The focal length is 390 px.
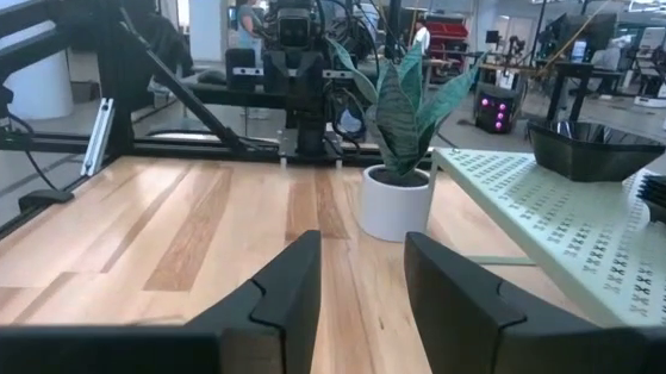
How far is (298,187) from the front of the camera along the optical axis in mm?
644

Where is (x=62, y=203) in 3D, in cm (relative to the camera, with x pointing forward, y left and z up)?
(52.4, 37.3, -2.2)

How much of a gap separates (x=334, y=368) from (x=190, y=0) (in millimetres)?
3616

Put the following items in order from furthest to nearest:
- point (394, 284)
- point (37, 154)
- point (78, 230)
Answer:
point (37, 154) > point (78, 230) > point (394, 284)

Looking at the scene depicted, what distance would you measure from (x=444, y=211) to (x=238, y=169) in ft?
1.20

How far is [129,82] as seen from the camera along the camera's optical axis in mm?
694

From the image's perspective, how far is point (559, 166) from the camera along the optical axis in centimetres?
36.1

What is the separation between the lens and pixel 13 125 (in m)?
0.74

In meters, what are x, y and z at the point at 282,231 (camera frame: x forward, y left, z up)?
(0.500, 0.065, -0.058)

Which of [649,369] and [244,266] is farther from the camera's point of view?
[244,266]

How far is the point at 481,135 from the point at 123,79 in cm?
397.8

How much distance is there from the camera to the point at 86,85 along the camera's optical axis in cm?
370.4

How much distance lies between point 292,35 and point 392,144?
0.23 meters

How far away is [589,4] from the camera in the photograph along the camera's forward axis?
3925 millimetres

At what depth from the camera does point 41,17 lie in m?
0.61

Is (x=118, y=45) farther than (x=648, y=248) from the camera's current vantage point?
Yes

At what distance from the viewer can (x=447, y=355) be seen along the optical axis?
0.257ft

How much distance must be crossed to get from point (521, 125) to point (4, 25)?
15.136 feet

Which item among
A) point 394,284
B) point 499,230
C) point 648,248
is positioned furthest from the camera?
point 499,230

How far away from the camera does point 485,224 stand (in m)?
0.57

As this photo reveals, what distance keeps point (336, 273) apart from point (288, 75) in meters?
0.28

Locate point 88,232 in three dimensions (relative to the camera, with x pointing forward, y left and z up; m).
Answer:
(0.457, 0.293, -0.055)

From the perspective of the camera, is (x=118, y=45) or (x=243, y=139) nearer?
(x=118, y=45)
